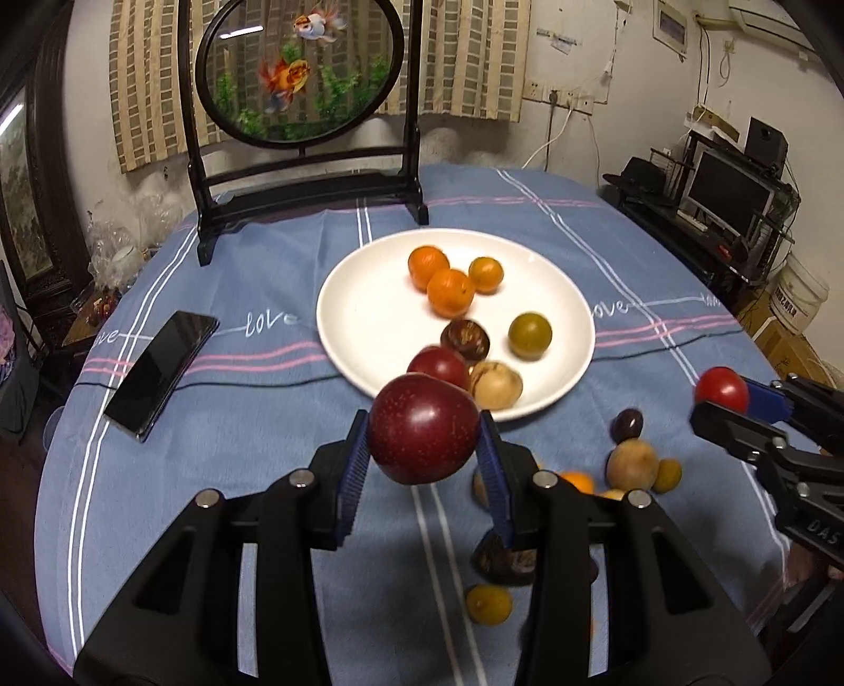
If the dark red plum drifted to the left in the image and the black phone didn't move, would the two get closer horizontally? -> Yes
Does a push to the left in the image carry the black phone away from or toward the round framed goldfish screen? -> Away from
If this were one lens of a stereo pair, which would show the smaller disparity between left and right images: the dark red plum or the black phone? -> The black phone
